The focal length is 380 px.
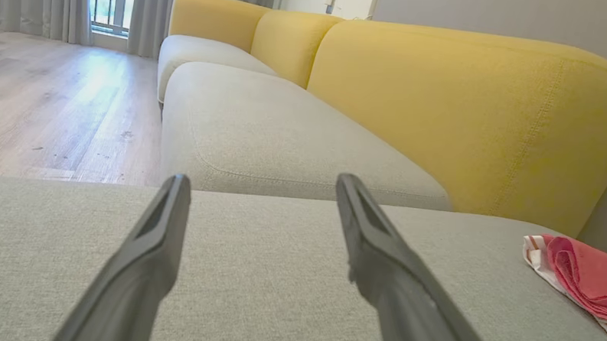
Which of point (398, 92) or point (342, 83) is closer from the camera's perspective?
point (398, 92)

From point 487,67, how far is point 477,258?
0.557 m

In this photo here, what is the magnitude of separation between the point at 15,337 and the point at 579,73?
2.976 ft

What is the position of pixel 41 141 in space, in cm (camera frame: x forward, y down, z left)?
(121.8, -10.3, 92.6)

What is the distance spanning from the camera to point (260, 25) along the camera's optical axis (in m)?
2.568

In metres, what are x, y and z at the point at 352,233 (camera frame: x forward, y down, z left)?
(0.091, 0.015, -0.011)

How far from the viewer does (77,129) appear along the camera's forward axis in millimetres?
1390

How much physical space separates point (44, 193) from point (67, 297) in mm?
159

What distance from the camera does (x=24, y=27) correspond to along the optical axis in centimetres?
286.5

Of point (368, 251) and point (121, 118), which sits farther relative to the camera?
point (121, 118)

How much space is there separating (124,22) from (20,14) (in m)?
0.852

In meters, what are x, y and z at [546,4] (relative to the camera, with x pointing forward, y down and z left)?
(1.063, -0.454, -0.661)

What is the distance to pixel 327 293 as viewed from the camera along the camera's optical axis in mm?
306

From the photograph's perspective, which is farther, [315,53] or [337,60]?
[315,53]

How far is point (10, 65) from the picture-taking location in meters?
1.940

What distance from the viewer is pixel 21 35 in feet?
9.081

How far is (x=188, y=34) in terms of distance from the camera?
2.595 metres

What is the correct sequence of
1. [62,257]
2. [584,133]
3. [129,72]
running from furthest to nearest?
1. [129,72]
2. [584,133]
3. [62,257]

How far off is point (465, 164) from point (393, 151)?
15.8 centimetres

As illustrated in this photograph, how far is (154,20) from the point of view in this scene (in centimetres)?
320.9

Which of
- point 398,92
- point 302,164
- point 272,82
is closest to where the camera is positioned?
point 302,164

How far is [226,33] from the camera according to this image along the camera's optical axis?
8.645 feet
